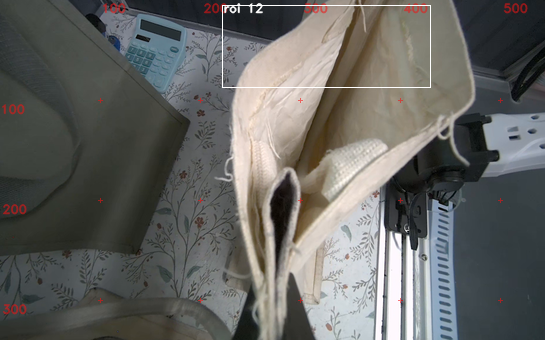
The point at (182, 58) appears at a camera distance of 453 millimetres.
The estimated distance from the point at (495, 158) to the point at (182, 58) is 566 millimetres.
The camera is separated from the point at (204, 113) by 418 millimetres.
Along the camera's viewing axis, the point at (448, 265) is 345 millimetres out.
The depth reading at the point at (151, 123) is 322 millimetres.
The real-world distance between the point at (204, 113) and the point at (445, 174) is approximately 424 millimetres.
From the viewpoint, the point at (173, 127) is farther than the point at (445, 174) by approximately 100 millimetres.
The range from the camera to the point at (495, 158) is 238 millimetres.
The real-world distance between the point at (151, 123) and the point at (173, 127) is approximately 51 millimetres.
